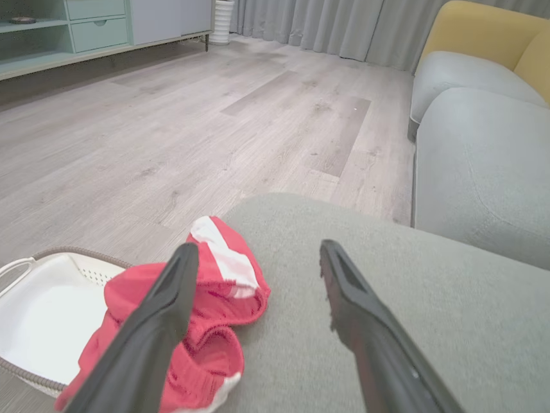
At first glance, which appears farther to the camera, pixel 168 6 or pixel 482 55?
pixel 482 55

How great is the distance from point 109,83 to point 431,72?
74.15 inches

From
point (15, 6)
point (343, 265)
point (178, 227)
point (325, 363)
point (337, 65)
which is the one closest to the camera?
point (343, 265)

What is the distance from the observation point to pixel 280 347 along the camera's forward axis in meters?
0.282

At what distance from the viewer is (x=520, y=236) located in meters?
0.597

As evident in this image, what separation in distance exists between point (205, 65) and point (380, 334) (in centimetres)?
271.5

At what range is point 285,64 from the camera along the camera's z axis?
9.419ft

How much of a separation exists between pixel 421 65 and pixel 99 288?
258.7 centimetres

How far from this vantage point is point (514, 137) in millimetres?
916

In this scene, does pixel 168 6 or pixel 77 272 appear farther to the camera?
pixel 168 6

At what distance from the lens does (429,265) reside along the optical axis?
40.3 cm

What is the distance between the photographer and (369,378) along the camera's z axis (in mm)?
66

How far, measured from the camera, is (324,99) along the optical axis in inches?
86.81

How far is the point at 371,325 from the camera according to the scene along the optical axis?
0.071 metres

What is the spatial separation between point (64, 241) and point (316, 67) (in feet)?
8.919

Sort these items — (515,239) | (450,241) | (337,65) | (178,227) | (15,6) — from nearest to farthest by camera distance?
(450,241)
(515,239)
(178,227)
(15,6)
(337,65)

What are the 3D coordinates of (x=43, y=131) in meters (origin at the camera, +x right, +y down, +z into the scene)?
(-0.983, -0.318, 1.273)

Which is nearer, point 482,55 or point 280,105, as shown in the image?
point 280,105

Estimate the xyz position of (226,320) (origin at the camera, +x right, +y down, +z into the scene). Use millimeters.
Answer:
(-44, 102, 274)

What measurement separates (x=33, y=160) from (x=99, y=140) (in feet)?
0.871

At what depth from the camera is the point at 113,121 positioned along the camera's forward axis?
1.441 metres

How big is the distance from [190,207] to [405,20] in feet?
10.817

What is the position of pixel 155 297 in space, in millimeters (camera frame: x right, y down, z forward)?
(-31, 24, 79)
